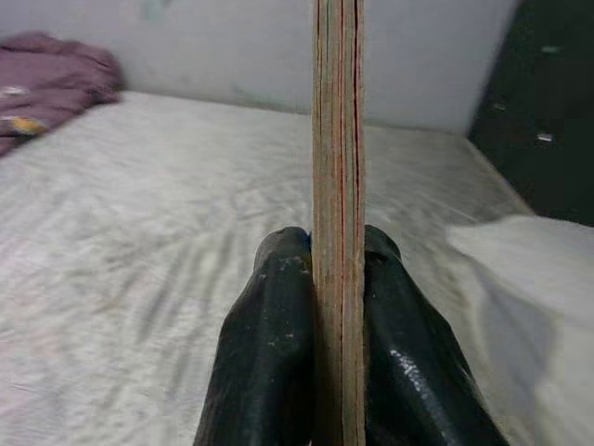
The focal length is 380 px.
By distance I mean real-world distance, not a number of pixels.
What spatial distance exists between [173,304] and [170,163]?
0.46 m

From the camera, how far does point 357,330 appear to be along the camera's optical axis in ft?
0.21

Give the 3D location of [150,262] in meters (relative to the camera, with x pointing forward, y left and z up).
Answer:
(0.632, 0.250, -0.066)

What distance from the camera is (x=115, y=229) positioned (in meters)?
0.69

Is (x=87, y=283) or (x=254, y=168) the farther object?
(x=254, y=168)

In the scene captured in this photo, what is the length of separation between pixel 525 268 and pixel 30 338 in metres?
0.67

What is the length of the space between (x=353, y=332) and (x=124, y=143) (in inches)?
41.69

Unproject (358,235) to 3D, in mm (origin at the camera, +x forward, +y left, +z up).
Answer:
(66, -10, -2)

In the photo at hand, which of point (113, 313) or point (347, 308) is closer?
point (347, 308)

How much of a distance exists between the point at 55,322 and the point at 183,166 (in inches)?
19.22

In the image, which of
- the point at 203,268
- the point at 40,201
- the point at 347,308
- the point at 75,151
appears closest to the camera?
the point at 347,308

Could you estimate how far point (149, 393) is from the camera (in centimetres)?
44.6

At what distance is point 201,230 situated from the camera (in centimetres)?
71.7

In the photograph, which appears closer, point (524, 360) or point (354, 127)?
point (354, 127)

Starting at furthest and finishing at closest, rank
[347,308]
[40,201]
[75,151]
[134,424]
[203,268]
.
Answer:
[75,151] → [40,201] → [203,268] → [134,424] → [347,308]

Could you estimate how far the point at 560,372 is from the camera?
0.40 metres

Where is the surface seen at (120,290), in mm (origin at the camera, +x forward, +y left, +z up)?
(575, 275, -103)

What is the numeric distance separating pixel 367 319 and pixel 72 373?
516 mm

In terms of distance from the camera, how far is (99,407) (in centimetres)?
42.7

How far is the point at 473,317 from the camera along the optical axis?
571 mm

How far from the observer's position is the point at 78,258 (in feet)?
2.04

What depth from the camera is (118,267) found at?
0.61 m

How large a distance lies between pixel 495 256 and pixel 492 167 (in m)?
0.65
